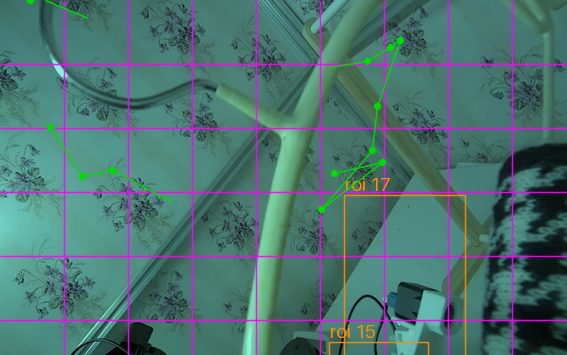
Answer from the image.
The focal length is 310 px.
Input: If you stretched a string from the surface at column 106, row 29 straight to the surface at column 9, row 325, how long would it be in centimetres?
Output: 59.4 centimeters
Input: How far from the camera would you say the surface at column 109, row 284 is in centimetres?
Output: 61.2 centimeters
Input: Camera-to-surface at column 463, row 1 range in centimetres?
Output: 58.5 centimeters
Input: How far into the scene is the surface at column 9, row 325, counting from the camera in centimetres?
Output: 52.4 centimeters
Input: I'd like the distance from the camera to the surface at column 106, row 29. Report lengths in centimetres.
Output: 64.8 centimeters
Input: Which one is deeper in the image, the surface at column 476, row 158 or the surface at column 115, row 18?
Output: The surface at column 476, row 158
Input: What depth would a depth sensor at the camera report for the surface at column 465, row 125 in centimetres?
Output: 74.9 centimeters
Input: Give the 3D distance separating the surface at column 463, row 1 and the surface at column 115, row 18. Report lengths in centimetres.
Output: 67.0 centimeters
